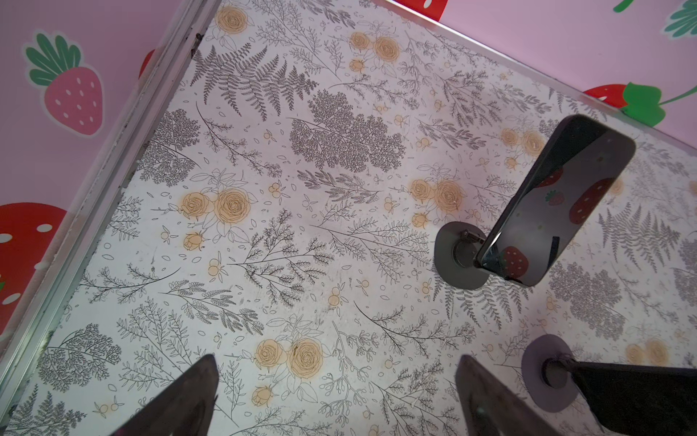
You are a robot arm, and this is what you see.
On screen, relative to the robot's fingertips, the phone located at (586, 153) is higher.
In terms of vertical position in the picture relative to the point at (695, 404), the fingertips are further up.
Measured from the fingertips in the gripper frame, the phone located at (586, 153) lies 21.0 centimeters right, 4.6 centimeters up and 14.8 centimeters forward.
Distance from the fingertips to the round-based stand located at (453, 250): 26.1 centimeters.
